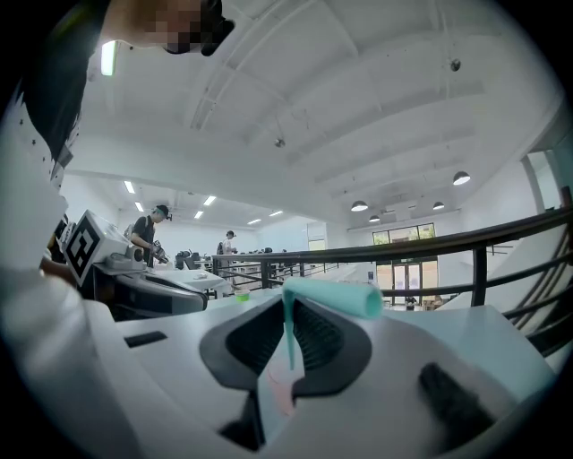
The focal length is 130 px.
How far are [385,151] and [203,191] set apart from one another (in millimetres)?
5154

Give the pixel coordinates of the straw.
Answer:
(336, 298)

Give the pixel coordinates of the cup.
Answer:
(277, 389)

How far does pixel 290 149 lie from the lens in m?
3.53

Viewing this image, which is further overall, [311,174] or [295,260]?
[311,174]

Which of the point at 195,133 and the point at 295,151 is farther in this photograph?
the point at 295,151

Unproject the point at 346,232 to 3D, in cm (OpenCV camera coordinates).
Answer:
(308.2, 9.1, 690.0)

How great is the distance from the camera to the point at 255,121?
96.60 inches

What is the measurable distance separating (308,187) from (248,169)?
2473 millimetres

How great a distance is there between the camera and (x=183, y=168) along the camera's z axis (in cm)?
209.8

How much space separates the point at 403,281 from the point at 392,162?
6371 mm

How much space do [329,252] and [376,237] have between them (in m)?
7.11

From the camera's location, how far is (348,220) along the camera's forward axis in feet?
24.13

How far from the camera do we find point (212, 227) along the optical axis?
20.563ft

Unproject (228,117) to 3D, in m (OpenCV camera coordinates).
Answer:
(-1.241, -2.374, 2.249)

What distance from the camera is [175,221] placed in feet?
17.30

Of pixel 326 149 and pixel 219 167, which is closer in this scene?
pixel 219 167

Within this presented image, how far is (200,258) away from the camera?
5.82m

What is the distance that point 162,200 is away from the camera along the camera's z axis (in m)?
4.58
